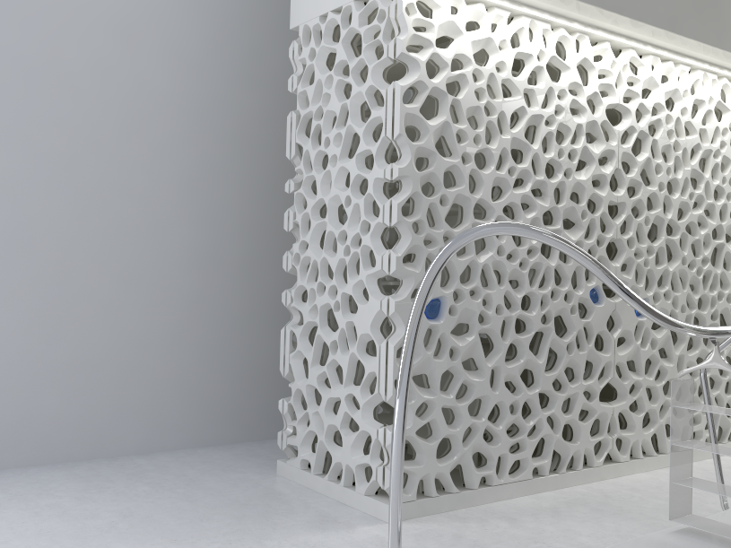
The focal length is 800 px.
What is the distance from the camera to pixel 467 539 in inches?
170

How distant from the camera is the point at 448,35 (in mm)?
4813

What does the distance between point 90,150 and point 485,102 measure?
2.87 metres

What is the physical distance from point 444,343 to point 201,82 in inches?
118

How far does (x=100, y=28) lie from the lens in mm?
5753

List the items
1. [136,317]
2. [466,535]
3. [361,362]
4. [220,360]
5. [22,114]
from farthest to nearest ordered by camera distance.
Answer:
[220,360] > [136,317] > [22,114] > [361,362] > [466,535]

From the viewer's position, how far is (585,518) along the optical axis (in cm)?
476

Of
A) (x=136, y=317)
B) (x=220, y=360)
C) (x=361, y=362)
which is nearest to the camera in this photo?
(x=361, y=362)

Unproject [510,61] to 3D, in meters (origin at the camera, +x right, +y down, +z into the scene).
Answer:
(0.93, -1.36, 5.07)

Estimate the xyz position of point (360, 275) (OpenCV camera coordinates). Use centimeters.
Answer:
(-3, 1, 481)

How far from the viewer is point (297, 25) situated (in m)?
5.46

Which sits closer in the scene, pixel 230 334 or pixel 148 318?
pixel 148 318

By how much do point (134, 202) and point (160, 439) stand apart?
72.0 inches

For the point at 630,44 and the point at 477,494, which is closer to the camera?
the point at 477,494

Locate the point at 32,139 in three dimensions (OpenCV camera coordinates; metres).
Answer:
(-2.33, -0.94, 5.49)

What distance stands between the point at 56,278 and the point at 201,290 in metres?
1.12

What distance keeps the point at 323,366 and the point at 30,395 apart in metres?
2.10

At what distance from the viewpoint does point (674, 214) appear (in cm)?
616

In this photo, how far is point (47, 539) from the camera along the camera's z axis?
4076 mm

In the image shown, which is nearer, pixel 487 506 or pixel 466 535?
pixel 466 535

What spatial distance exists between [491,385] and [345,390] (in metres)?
0.98

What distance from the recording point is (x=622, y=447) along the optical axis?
588 cm

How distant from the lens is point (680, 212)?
20.8 feet
